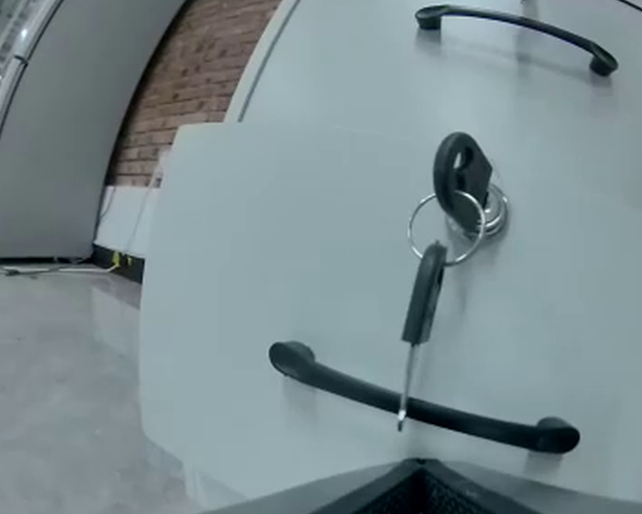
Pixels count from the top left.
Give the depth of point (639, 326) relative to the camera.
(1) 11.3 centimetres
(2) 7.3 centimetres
2
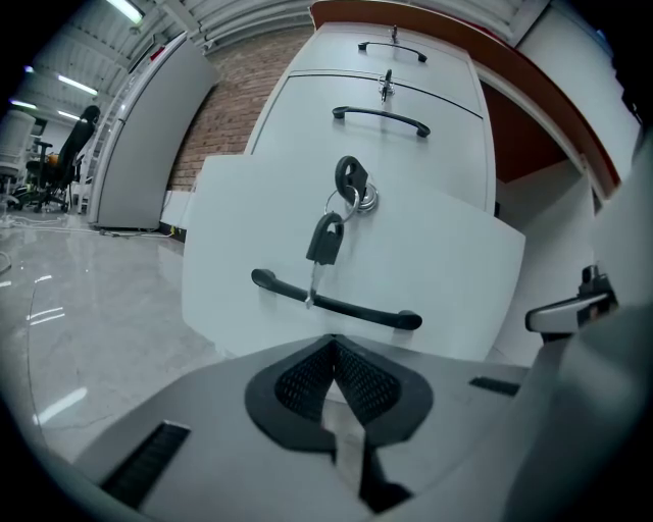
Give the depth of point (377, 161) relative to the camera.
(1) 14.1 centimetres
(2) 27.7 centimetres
1
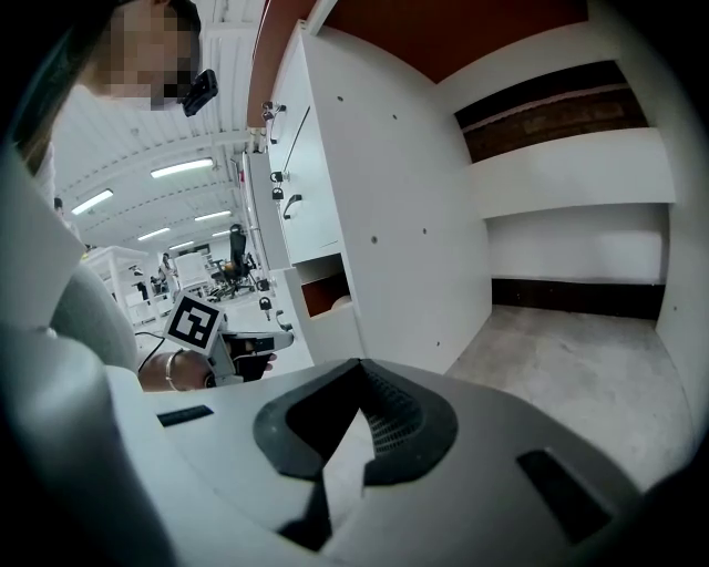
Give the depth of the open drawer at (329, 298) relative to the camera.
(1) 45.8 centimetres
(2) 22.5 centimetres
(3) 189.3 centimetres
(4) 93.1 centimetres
1
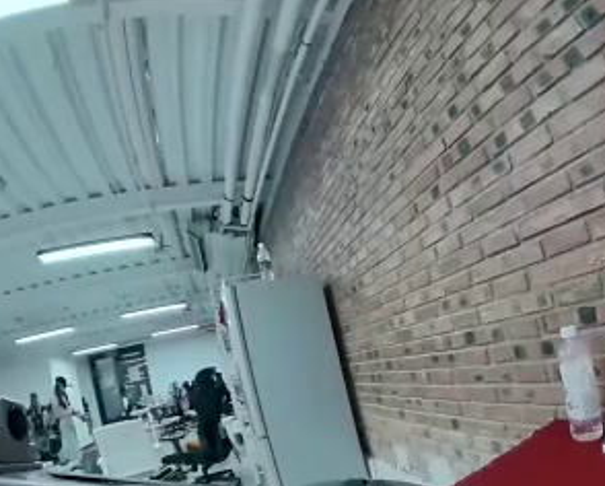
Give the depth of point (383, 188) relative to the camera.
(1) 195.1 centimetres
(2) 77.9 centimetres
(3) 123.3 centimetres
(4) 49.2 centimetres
3
